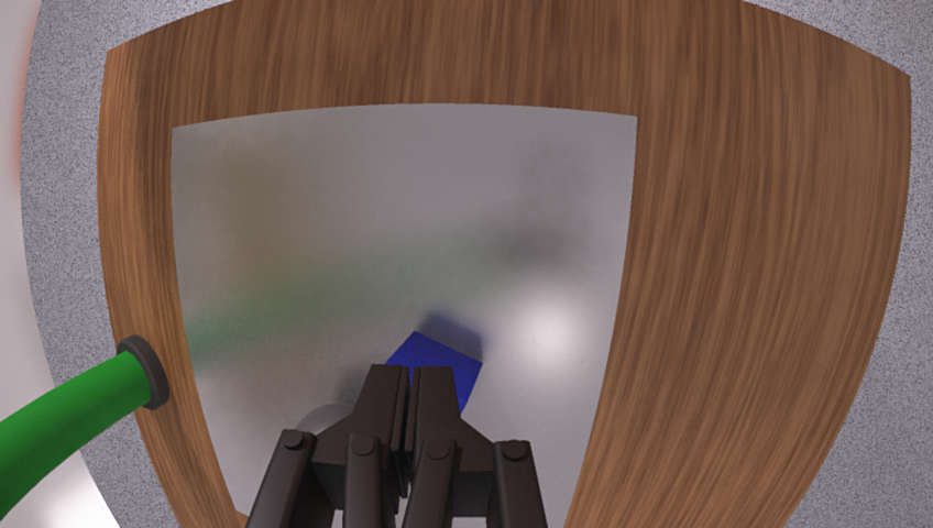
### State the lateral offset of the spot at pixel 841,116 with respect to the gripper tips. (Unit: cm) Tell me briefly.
Something like 26.4 centimeters right.

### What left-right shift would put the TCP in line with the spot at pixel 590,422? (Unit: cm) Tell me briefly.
10.0 centimeters right to line up with the spot at pixel 590,422.

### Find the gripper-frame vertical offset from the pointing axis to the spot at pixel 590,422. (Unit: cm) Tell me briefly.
Estimate: 13.6 centimeters down.

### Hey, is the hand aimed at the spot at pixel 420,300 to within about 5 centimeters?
no

